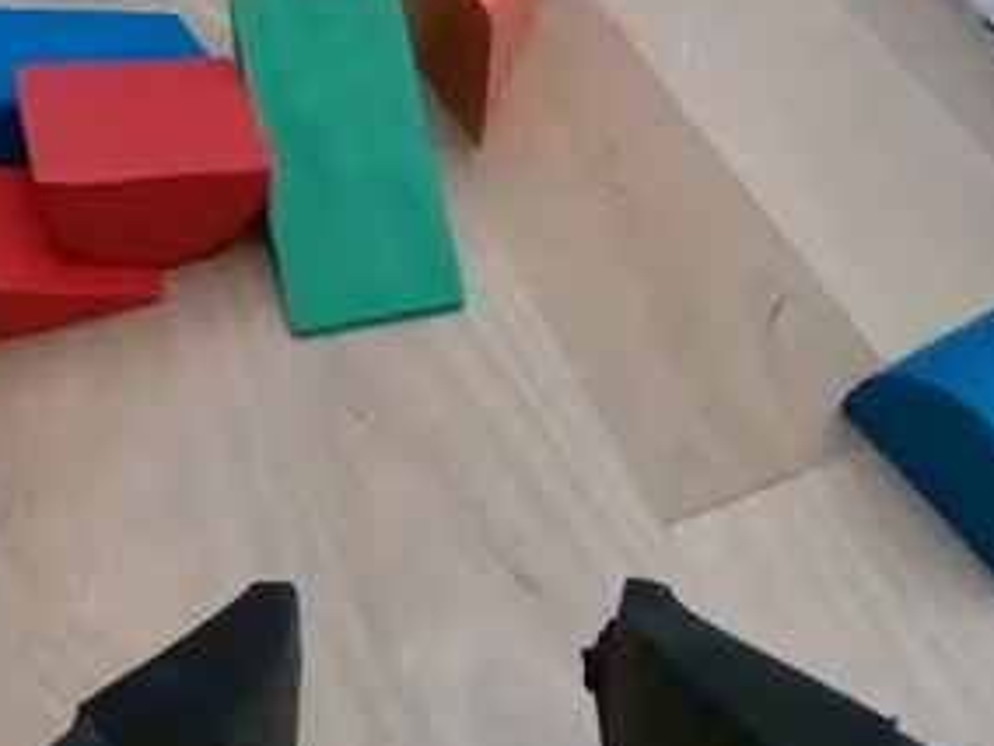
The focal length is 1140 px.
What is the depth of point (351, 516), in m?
0.174
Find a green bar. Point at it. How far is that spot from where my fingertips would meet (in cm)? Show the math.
Where the fingertips would meet: at (460, 619), depth ≈ 10.9 cm
Green bar: at (358, 208), depth ≈ 19.3 cm
Forward = object depth − fingertip depth = 19.3 − 10.9 = 8.4 cm
Right of the fingertips ≈ -0.9 cm
Down from the fingertips ≈ -5.5 cm
Straight-line distance = √(forward² + right² + down²) = √(8.4² + (-0.9)² + (-5.5)²) = 10.1 cm
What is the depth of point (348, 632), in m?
0.164
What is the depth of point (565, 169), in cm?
21.1
